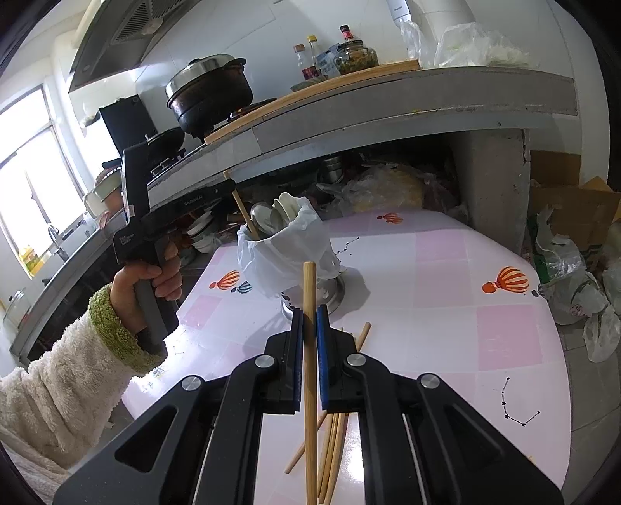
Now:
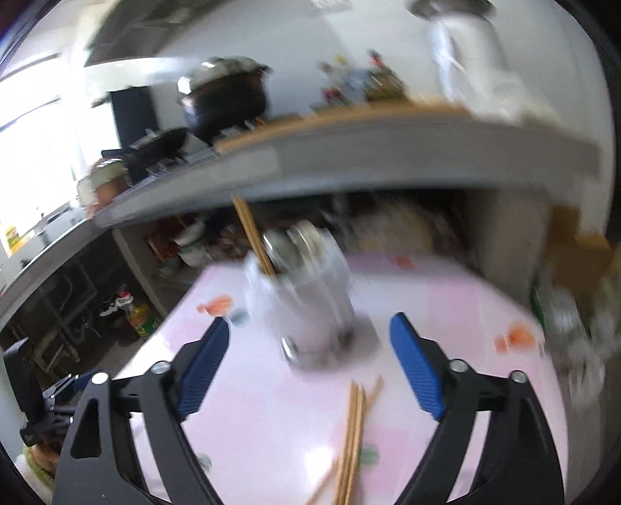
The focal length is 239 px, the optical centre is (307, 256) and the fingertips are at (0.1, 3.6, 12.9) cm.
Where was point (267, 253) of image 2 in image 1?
[257, 224]
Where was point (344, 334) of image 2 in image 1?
[335, 288]
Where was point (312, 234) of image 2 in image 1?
[290, 200]
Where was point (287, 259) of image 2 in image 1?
[273, 225]
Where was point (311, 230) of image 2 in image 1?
[290, 197]
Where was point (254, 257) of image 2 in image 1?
[244, 227]
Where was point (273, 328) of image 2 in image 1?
[266, 286]
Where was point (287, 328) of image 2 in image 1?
[277, 284]
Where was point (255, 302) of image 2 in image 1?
[245, 264]
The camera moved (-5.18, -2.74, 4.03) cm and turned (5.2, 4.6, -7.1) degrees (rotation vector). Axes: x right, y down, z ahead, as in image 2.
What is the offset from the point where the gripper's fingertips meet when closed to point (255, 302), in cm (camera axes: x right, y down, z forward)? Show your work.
Same point in image 1: (245, 264)
Lens distortion: small
With the camera's turn undone = (245, 264) rotated by (-5.2, -4.6, 7.1) degrees = (222, 277)
Disparity in x = 222 - 255 = -33 px
Pixels from centre = 222 - 307 = -85 px
Depth = (focal length * move right - pixels from centre * move ahead) / disparity = (239 * (-5.18) - (-85) * 4.03) / (-33) = (-1238.02 - (-342.55)) / (-33) = -895.47 / (-33) = 27.1 cm
Right of the camera: about -6.1 cm
Down from the camera: about 5.4 cm
Offset = (right, down, depth) - fingertips = (-6.1, 5.4, 27.1) - (0.1, 3.6, 12.9) = (-6.2, 1.8, 14.2) cm
Between the fingers? no
